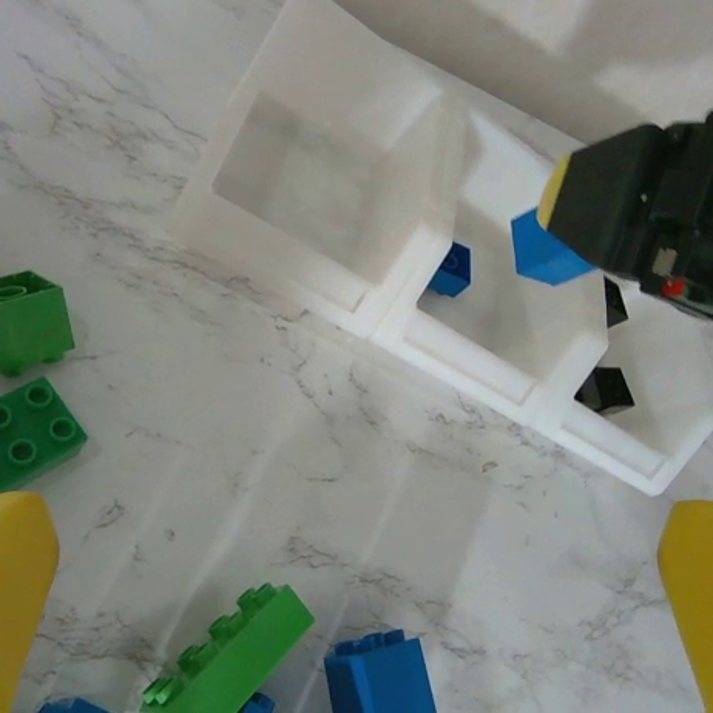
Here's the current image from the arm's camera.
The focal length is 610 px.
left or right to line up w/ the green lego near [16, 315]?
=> Left.
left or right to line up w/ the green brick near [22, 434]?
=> Left.
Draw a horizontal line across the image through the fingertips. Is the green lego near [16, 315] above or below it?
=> Above.
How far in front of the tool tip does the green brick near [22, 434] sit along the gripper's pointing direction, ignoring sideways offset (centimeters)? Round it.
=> 11 cm.
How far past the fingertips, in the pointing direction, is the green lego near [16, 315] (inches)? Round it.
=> 5 in.
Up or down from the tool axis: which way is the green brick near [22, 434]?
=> Down.
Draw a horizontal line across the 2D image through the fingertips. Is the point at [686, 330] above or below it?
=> Above.
